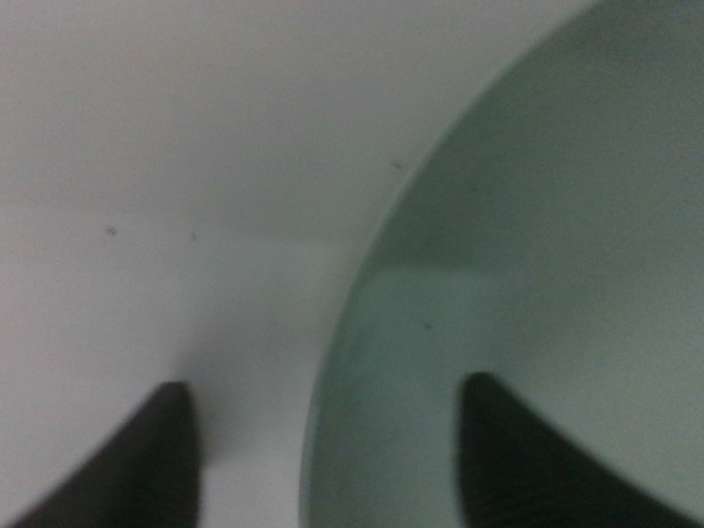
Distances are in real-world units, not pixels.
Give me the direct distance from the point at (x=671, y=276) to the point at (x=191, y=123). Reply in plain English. Straight-line distance, the point at (x=671, y=276) to the point at (x=191, y=123): 9.9 centimetres.
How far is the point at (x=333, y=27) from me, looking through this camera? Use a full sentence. The point at (x=333, y=27) appears at a camera distance of 11.2 centimetres.
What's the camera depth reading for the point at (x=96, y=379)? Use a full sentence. Looking through the camera, the point at (x=96, y=379) is about 11.2 centimetres away.
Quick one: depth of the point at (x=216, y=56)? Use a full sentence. The point at (x=216, y=56) is at a depth of 10.9 centimetres.
